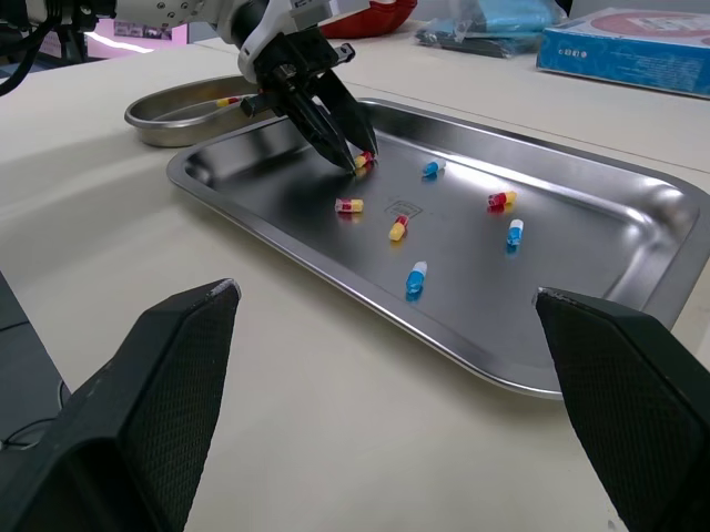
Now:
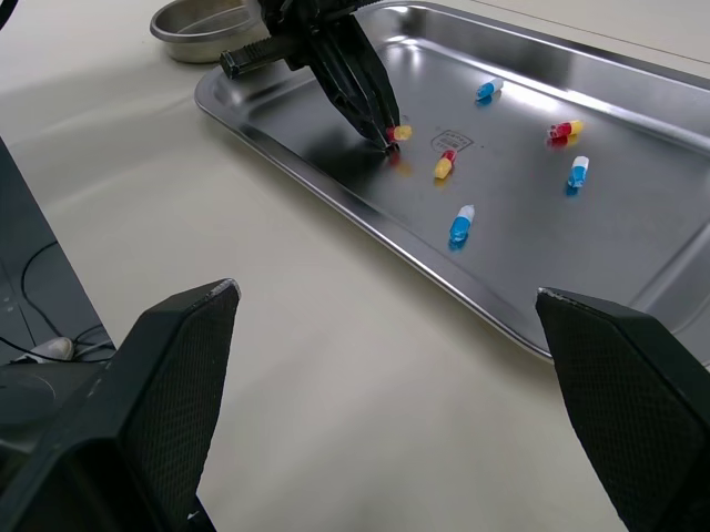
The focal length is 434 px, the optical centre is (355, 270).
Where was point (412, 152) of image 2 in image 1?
[367, 219]
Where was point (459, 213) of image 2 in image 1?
[414, 268]
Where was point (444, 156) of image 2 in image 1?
[397, 221]
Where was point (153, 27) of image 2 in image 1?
[128, 115]
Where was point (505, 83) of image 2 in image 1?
[448, 163]
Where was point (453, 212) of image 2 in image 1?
[408, 268]
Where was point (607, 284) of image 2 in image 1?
hidden
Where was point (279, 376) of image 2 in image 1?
[247, 421]
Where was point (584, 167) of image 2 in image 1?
[519, 228]
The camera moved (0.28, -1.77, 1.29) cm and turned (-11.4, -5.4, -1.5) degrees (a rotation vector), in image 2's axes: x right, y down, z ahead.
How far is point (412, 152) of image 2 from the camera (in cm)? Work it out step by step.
Match in image 1: (367, 219)
Lens distortion: small
Corrected for the turn = (367, 219) rotated by (11.4, 5.4, 1.5) degrees = (412, 128)
Shift in y = 128 - 152 = -24 px
Pixels from centre = 128 - 270 = -142 px
Depth = (focal length * move down - pixels from centre * move ahead) / shift = (434 * (-1.77) - (-142) * 1.29) / (-24) = (-768.18 - (-183.18)) / (-24) = -585 / (-24) = 24.4 cm
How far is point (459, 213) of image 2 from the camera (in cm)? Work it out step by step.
Match in image 1: (414, 268)
Lens distortion: small
Corrected for the turn = (414, 268) rotated by (11.4, 5.4, 1.5) degrees = (459, 182)
Shift in y = 182 - 213 = -31 px
Pixels from centre = 182 - 270 = -88 px
Depth = (focal length * move down - pixels from centre * move ahead) / shift = (434 * (-1.77) - (-88) * 1.29) / (-31) = (-768.18 - (-113.52)) / (-31) = -654.66 / (-31) = 21.1 cm
